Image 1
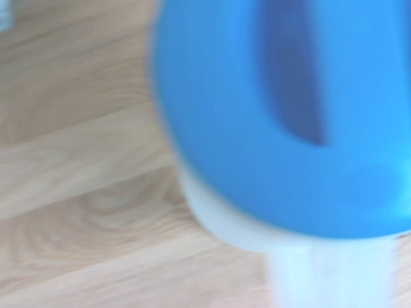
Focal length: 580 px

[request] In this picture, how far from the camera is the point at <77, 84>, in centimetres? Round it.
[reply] 44 centimetres
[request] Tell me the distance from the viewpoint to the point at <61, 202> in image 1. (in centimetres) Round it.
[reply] 42 centimetres
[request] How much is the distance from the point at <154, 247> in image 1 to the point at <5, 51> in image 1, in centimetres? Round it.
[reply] 18 centimetres
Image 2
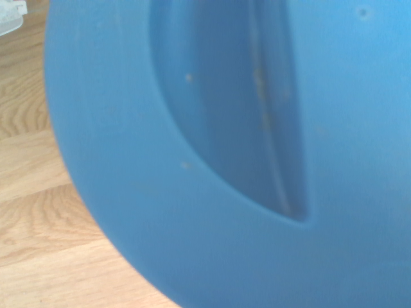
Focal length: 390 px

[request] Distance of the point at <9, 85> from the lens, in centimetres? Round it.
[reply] 33 centimetres
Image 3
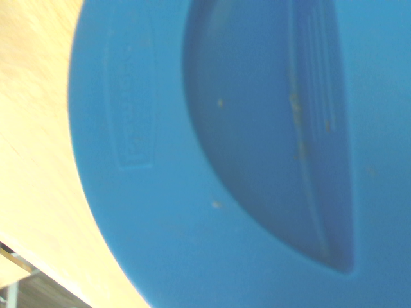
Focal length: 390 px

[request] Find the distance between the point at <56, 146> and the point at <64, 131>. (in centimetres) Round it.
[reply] 2 centimetres
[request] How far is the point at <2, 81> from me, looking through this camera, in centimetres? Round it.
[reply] 30 centimetres
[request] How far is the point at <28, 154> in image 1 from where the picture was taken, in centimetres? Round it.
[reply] 42 centimetres
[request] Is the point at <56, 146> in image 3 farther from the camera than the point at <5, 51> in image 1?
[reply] nope
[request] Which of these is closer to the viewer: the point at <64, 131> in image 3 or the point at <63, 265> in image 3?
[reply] the point at <64, 131> in image 3
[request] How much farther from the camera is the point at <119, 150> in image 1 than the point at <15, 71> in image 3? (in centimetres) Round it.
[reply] 13 centimetres
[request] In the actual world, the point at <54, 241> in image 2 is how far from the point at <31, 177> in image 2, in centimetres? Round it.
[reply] 6 centimetres
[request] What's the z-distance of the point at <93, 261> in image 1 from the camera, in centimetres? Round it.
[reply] 41 centimetres
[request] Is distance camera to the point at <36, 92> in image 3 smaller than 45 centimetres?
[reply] yep
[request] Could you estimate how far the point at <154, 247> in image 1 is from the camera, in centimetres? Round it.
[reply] 41 centimetres
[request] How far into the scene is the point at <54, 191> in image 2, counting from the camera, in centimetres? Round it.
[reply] 32 centimetres
